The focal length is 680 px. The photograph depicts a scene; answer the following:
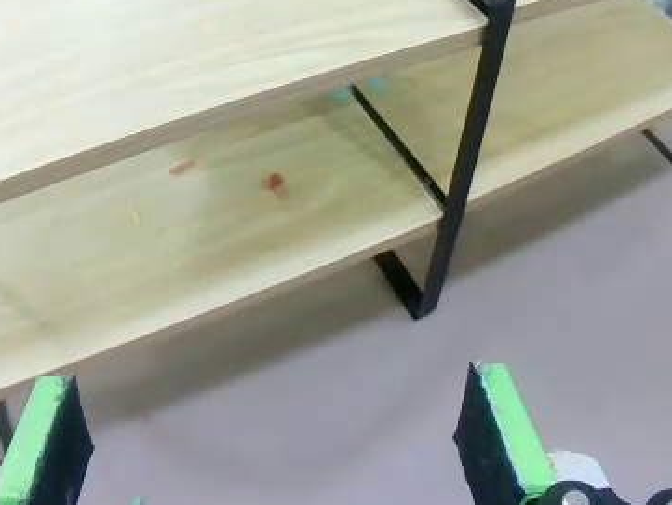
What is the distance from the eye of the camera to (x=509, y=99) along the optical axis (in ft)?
1.936

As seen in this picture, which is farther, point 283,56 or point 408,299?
point 408,299

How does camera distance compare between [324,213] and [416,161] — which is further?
[416,161]

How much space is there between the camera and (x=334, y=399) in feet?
1.955

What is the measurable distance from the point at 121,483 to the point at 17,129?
1.148 ft

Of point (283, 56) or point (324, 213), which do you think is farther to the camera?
point (324, 213)

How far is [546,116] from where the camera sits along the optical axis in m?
0.579

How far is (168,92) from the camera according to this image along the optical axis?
12.79 inches

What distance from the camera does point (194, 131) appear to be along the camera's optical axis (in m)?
0.324

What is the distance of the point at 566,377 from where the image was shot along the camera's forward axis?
0.614 metres

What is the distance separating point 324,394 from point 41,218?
28.8 centimetres

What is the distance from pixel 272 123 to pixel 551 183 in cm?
35.1

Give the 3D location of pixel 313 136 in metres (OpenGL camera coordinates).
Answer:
(-0.018, 0.096, -0.558)

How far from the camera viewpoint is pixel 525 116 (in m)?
0.579

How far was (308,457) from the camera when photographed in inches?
22.18

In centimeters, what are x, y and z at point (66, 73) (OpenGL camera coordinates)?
(-14.3, 9.5, -33.2)

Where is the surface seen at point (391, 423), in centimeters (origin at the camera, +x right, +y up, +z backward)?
(5.1, -15.1, -58.5)

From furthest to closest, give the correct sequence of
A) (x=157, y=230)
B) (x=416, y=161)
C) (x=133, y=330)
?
(x=416, y=161) → (x=157, y=230) → (x=133, y=330)

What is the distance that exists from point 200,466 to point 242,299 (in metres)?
0.182

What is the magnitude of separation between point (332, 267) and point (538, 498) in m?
0.392

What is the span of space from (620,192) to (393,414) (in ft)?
1.254

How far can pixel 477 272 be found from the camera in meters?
0.676

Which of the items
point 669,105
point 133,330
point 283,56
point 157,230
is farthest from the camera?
point 669,105
